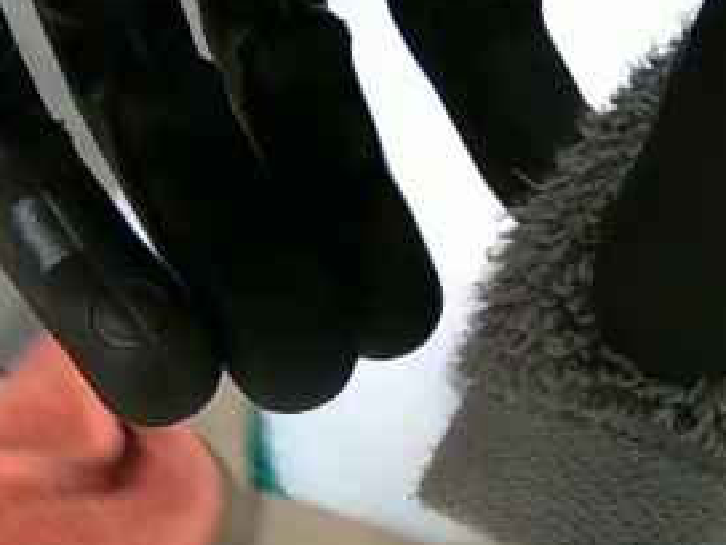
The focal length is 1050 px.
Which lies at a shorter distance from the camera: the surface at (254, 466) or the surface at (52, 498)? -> surface at (52, 498)
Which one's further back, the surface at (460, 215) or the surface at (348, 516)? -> surface at (460, 215)
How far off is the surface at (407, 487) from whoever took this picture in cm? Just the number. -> 30.5
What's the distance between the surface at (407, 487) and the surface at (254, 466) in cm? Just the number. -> 6.6
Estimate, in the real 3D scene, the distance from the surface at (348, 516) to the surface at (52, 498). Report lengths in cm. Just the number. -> 8.4
